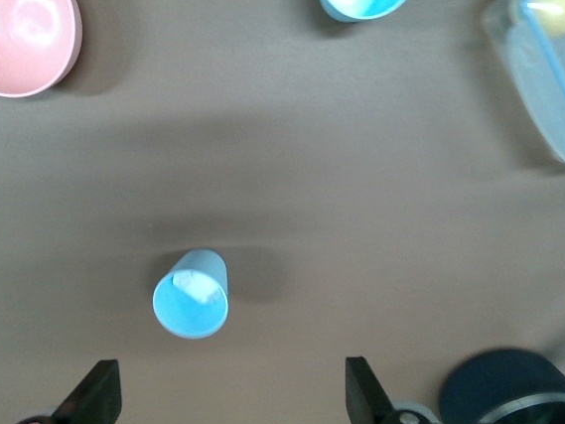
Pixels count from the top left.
Does the blue cup near [192, 295] lie closer than 60 cm to the tips of the claw?

yes

